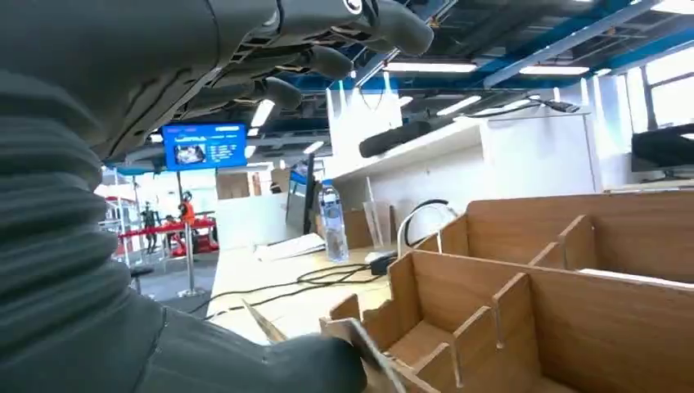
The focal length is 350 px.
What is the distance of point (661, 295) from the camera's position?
0.400 ft

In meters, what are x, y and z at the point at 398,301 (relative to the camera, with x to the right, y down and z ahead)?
(0.030, 0.069, 0.245)

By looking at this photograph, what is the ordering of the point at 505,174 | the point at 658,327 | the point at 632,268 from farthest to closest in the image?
the point at 505,174, the point at 632,268, the point at 658,327

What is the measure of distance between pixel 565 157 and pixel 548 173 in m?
0.037

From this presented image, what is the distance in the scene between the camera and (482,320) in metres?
0.152

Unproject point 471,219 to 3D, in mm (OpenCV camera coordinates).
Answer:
(86, 12, 260)

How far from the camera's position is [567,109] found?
0.490 metres

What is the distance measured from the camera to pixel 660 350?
12.5 cm

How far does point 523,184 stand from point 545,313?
0.364 m

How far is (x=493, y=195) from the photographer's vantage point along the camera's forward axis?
1.580 ft

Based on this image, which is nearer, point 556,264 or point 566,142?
point 556,264

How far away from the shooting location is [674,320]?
4.71 inches

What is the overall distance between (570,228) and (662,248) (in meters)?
0.038

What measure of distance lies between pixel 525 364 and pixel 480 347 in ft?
0.102

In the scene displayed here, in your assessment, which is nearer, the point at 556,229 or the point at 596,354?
the point at 596,354

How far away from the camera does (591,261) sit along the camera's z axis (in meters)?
0.184

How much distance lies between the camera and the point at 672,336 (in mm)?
121

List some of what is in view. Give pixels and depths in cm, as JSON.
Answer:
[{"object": "wooden divider box", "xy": [532, 304], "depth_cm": 16.6}]
